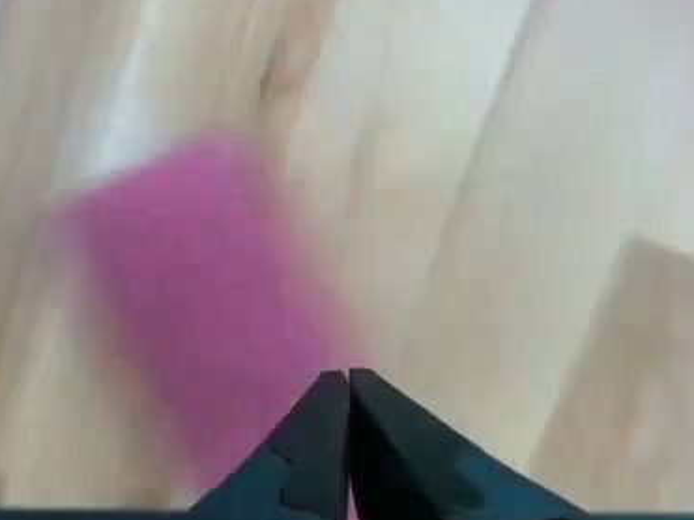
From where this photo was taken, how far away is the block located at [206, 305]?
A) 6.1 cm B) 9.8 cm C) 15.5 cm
C

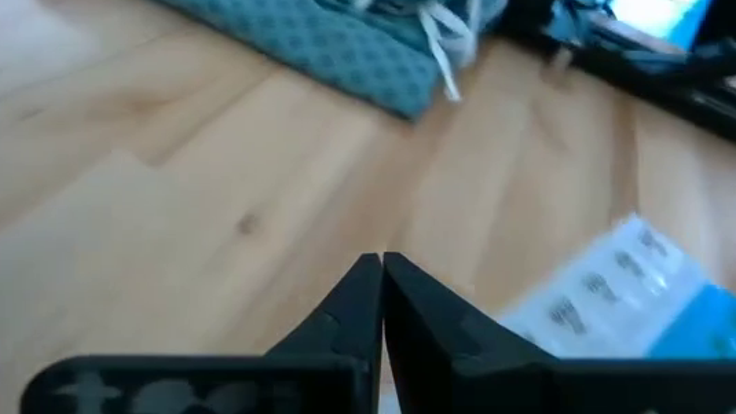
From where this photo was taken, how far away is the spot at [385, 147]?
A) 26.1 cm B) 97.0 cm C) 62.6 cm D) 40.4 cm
A

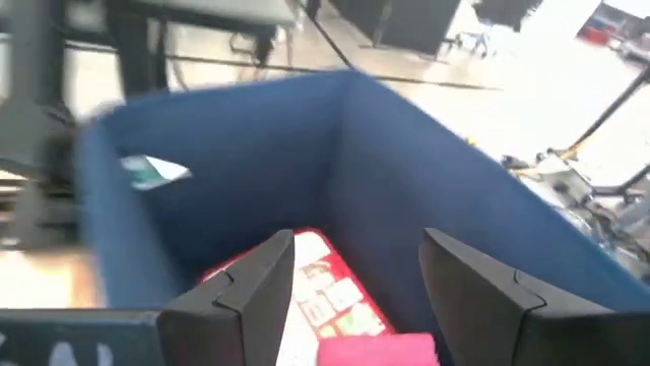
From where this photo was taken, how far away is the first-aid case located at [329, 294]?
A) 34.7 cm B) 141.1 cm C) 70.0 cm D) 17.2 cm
A

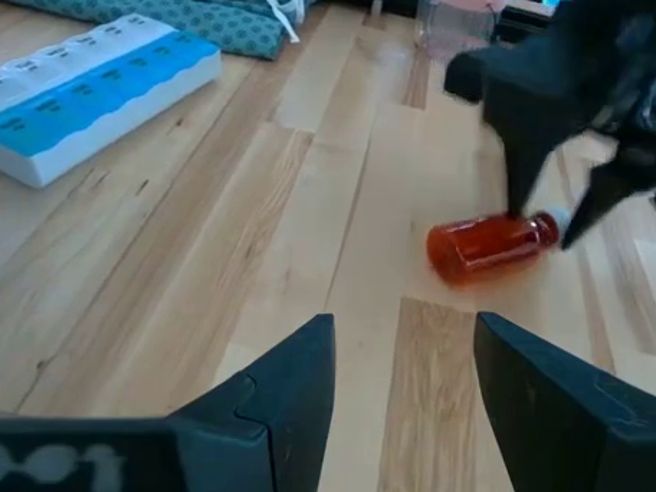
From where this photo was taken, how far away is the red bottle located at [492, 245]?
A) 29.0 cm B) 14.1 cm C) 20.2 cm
A

